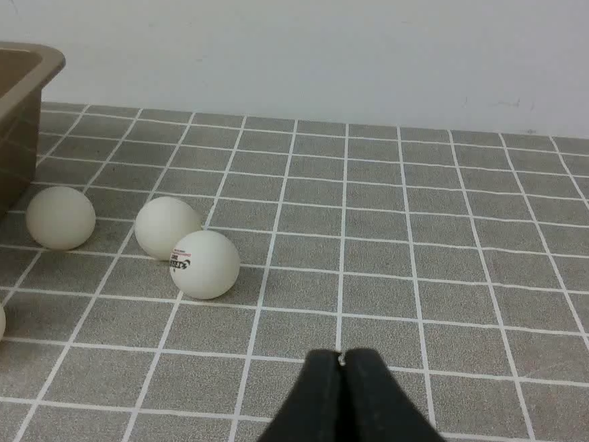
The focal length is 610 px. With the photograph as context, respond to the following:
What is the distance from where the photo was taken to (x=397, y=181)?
19.20 inches

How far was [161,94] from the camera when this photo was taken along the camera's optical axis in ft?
1.904

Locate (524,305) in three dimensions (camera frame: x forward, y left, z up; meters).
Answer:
(0.369, -0.142, -0.052)

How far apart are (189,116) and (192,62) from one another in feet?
0.171

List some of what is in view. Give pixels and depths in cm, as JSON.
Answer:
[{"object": "printed ball", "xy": [205, 264], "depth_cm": 35.3}]

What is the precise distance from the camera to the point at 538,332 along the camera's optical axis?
34.9 centimetres

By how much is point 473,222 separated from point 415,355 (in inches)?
5.71

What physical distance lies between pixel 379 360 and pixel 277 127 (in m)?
0.475

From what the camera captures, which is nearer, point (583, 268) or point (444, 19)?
point (583, 268)

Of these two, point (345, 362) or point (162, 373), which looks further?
point (162, 373)

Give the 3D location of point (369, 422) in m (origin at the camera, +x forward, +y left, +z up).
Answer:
(0.086, -0.011, -0.029)

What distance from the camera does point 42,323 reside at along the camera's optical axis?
1.160ft

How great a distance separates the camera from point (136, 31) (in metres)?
0.546

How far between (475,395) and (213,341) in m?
0.143

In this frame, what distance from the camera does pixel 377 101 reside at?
0.571 m

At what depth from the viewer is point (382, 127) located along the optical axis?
57.0 cm

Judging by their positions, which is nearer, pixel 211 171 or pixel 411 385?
pixel 411 385

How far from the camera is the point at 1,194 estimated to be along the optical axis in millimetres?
414
